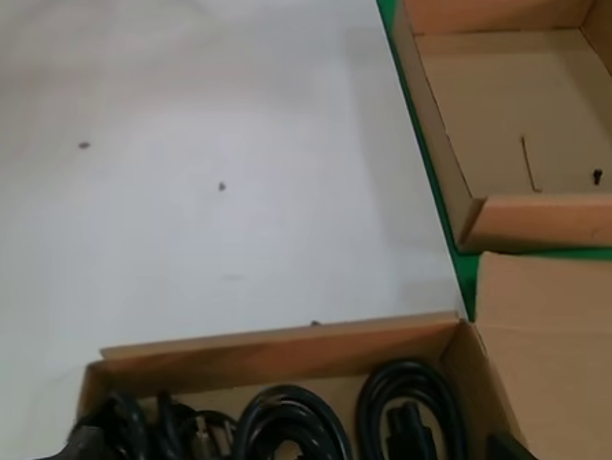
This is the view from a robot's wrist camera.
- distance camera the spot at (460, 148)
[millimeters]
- 415 millimeters
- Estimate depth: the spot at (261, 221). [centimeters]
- 36.5 centimeters
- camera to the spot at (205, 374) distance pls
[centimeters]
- 27.4 centimeters
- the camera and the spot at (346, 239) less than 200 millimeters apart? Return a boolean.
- False
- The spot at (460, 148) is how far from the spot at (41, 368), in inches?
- 12.7 inches
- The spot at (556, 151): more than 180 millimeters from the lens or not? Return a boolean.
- True
